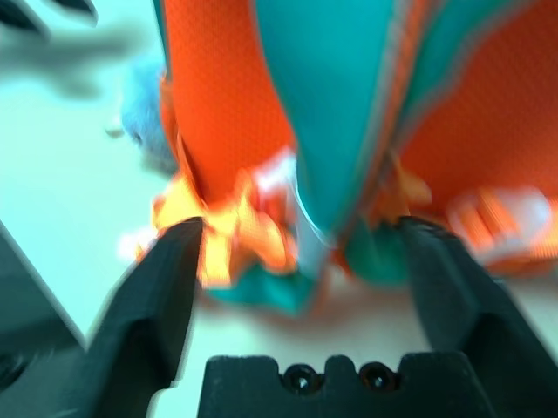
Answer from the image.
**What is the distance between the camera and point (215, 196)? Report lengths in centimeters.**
18.8 centimeters

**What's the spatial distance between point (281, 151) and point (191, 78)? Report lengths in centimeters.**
5.2 centimeters

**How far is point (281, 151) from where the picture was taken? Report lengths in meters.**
0.161 meters

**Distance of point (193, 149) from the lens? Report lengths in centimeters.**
17.8 centimeters

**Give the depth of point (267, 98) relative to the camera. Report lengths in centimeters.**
14.9 centimeters

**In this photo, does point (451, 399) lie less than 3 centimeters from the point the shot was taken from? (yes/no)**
no

